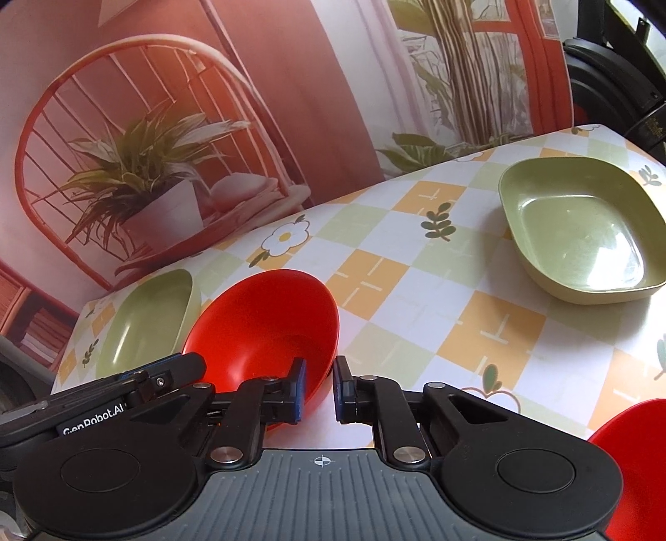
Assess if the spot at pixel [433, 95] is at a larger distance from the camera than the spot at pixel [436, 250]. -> Yes
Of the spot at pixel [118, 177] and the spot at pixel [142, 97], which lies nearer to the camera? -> The spot at pixel [142, 97]
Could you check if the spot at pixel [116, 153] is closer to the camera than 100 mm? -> No
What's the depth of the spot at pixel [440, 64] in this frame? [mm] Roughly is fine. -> 327 mm
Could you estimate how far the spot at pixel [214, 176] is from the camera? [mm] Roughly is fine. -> 422 mm
